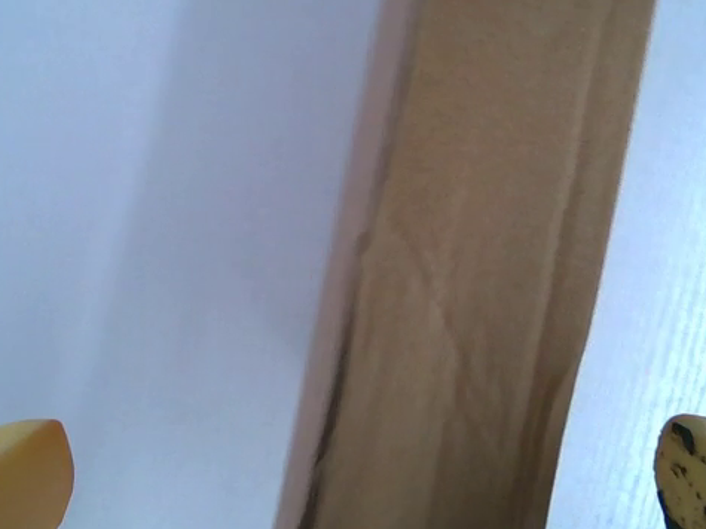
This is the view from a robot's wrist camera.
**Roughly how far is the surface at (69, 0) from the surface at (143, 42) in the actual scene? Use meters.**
0.034

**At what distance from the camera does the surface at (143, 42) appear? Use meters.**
0.208

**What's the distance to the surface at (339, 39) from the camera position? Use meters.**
0.199

